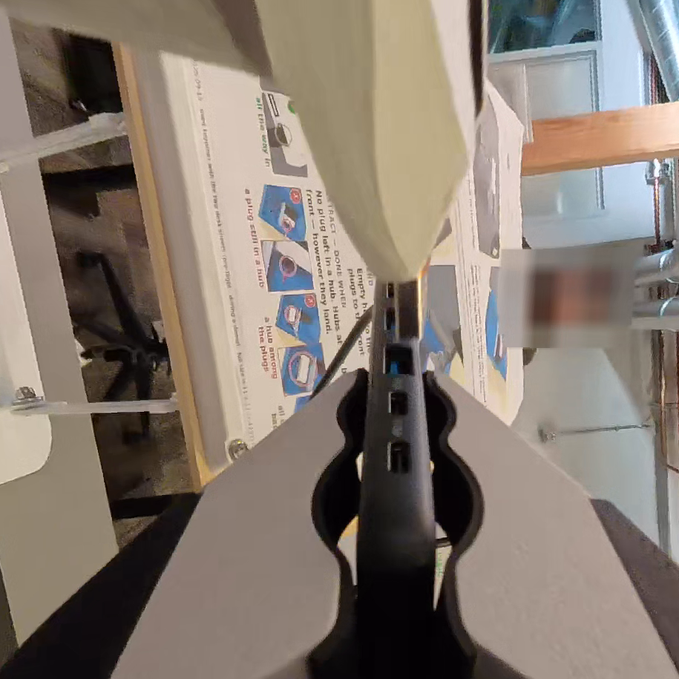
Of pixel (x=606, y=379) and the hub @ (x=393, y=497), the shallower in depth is the hub @ (x=393, y=497).
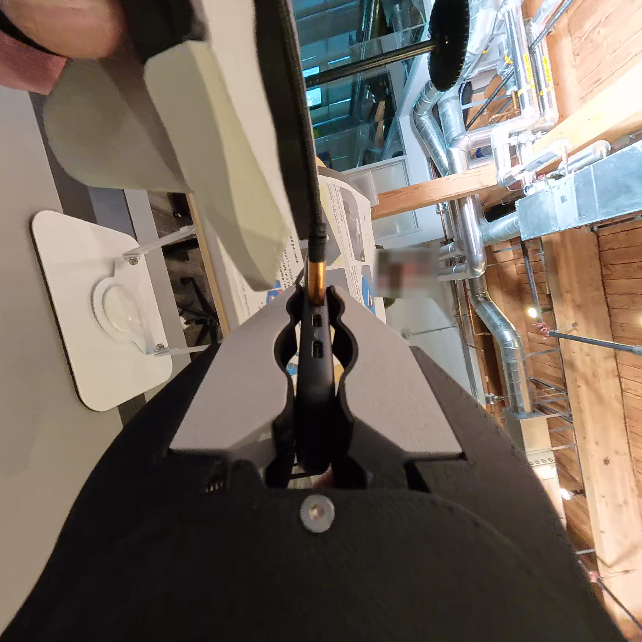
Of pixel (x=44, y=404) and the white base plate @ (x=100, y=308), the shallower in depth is pixel (x=44, y=404).
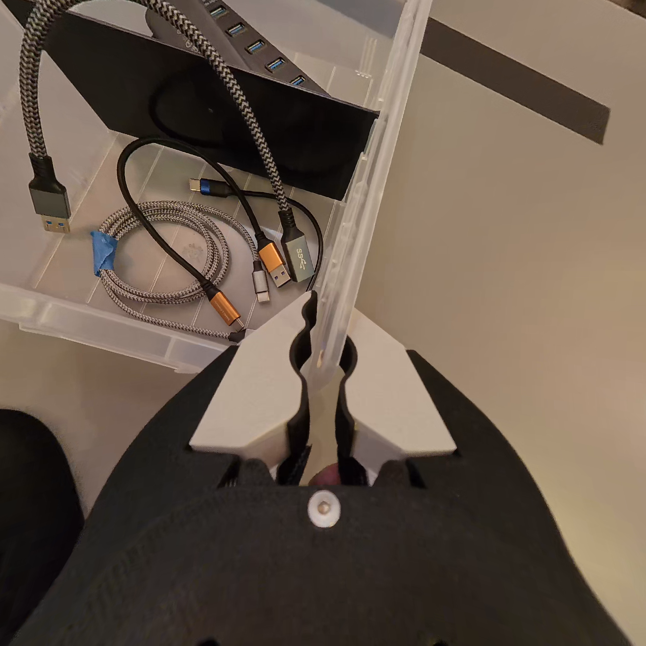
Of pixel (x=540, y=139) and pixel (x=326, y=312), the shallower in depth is pixel (x=326, y=312).
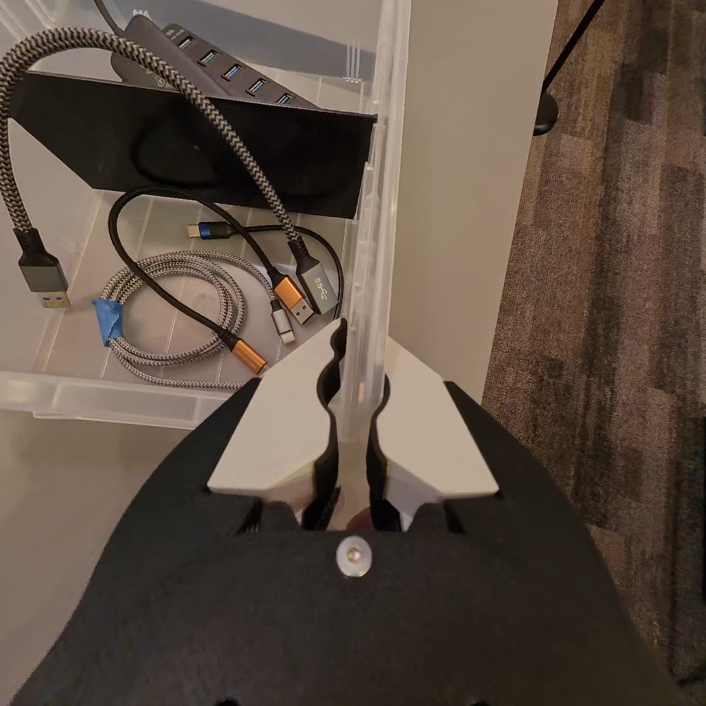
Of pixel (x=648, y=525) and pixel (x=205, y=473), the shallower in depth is pixel (x=205, y=473).
